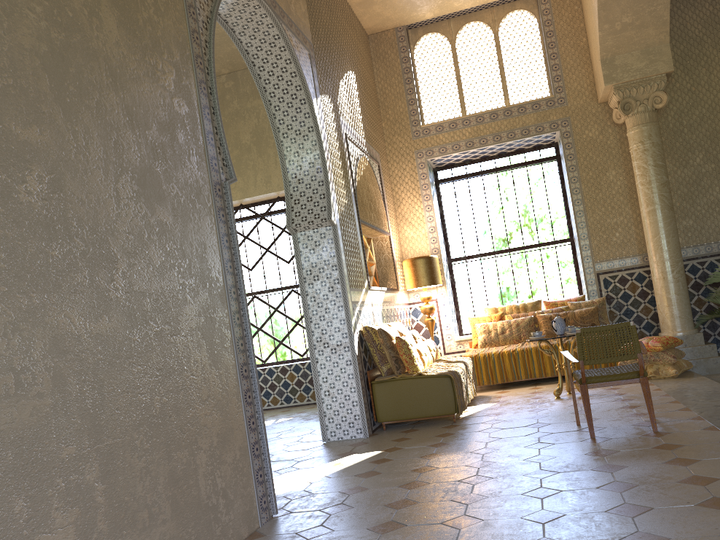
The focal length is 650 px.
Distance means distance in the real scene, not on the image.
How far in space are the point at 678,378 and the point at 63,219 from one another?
379 inches

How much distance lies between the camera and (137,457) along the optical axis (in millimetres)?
4069

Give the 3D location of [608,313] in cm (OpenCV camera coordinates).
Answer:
(505, 89, 1307)

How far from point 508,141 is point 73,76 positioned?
10883mm

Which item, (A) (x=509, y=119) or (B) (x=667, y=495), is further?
(A) (x=509, y=119)

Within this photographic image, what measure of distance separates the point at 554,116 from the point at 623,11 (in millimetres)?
2402

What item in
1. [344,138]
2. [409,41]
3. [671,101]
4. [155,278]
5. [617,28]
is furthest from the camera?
[409,41]

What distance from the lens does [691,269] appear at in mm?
12720

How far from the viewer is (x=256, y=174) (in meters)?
15.2

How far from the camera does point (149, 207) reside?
15.6 ft

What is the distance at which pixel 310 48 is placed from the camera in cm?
976

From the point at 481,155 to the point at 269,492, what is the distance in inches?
415

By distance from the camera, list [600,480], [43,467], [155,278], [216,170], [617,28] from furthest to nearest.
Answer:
[617,28] > [216,170] > [600,480] > [155,278] > [43,467]

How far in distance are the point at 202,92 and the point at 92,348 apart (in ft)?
9.72

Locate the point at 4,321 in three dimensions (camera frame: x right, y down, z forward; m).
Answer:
(-1.80, 0.26, 3.25)

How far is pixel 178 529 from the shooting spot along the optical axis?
4.35 meters

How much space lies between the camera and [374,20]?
552 inches

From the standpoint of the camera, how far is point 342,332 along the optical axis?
930 cm

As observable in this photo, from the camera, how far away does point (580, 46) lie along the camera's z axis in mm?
13464

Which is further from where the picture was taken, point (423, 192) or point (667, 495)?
point (423, 192)

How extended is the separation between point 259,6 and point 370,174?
15.5ft

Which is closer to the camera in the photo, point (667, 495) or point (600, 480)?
point (667, 495)

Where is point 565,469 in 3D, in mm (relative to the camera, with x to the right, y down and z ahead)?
(1901, 1843, 5869)
